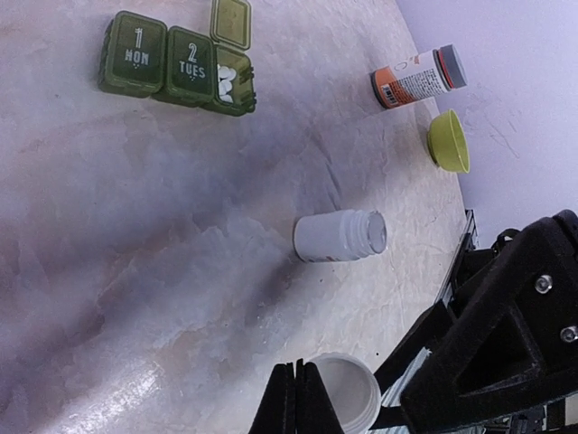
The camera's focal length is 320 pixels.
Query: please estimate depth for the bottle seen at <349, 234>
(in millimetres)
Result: Depth: 184 mm.
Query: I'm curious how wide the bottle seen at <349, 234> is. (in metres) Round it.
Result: Close to 0.03 m.
